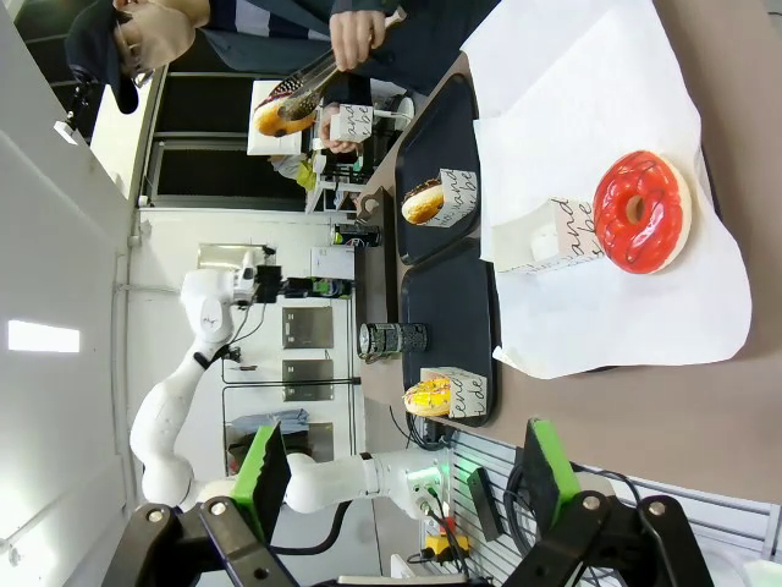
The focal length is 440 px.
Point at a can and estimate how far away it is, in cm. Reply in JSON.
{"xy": [351, 235], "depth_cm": 102.0}
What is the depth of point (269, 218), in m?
3.637
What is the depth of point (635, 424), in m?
0.336
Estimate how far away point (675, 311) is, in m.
0.289
